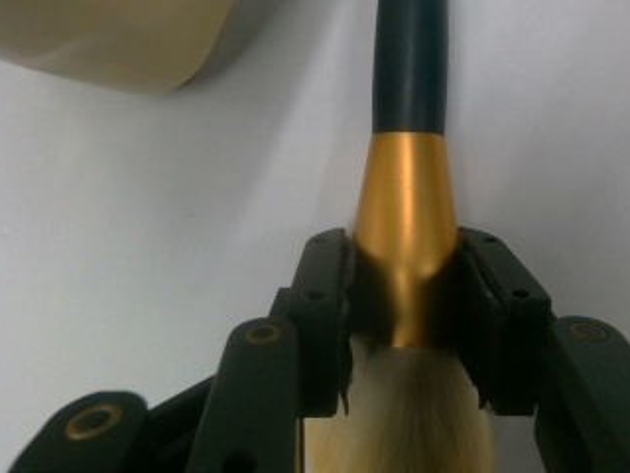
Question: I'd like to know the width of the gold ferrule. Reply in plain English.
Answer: Measured across, the gold ferrule comes to 2.0 centimeters.

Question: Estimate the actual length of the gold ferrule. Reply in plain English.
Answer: From one end to the other, the gold ferrule is roughly 4.0 centimeters.

